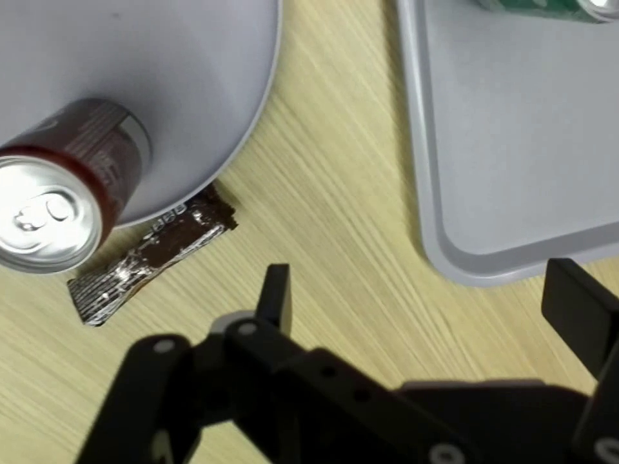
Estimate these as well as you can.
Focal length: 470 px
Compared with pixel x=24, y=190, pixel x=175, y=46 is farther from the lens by 0.08 m.
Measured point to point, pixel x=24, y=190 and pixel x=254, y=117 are 0.13 m apart.
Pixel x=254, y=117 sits 0.28 m from the camera.
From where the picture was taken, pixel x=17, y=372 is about 0.37 m away.
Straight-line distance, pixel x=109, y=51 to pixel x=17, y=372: 0.26 m.
